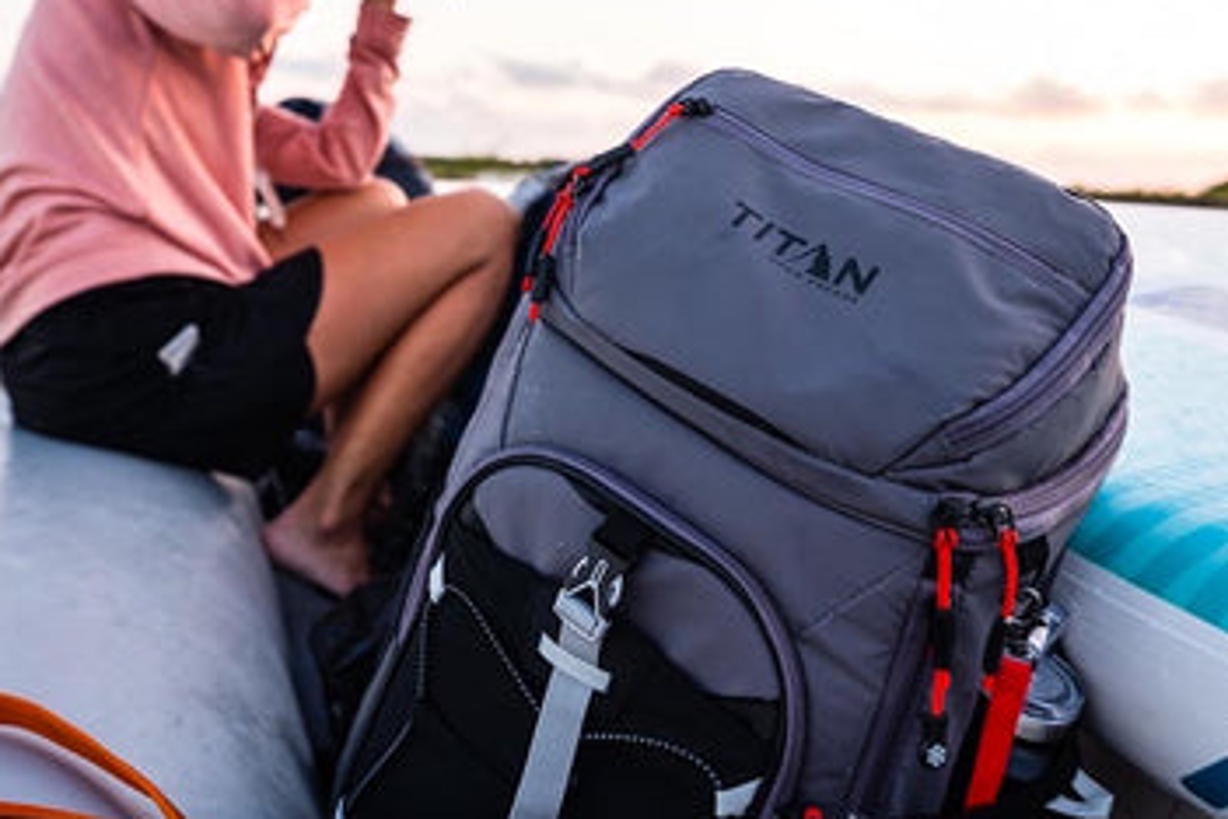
### How far from the camera would you say the pink hooded sweatshirt is? Measure in m. Number only.
1.45

### What is the depth value of the point at <739, 740>? Measure in m. Number only.
0.80

### what's the real distance the pink hooded sweatshirt at <169, 82> to the black shorts at <173, 365>
Measure in m. Number only.
0.35

